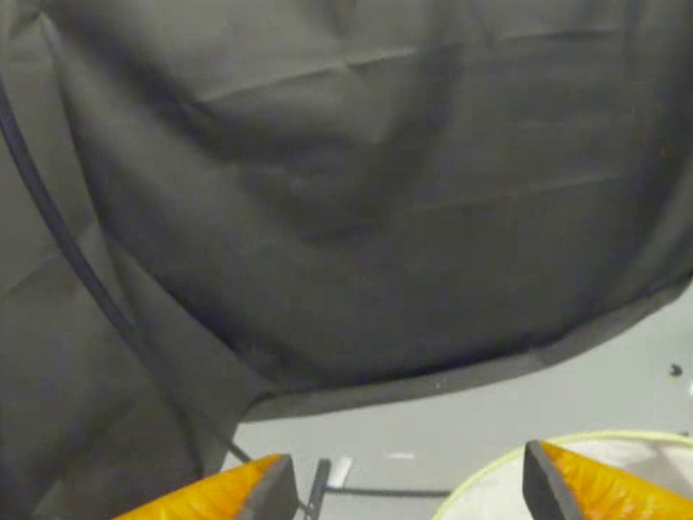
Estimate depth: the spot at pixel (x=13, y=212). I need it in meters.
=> Approximately 0.662 meters.
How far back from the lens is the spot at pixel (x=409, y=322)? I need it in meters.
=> I'd estimate 1.075 meters.
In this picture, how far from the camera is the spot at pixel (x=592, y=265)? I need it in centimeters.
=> Maybe 97.6 centimeters.
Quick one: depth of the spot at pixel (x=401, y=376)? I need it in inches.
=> Its depth is about 47.2 inches.
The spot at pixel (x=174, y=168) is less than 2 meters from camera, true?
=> yes
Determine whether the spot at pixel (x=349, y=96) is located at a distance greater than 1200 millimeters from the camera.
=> no
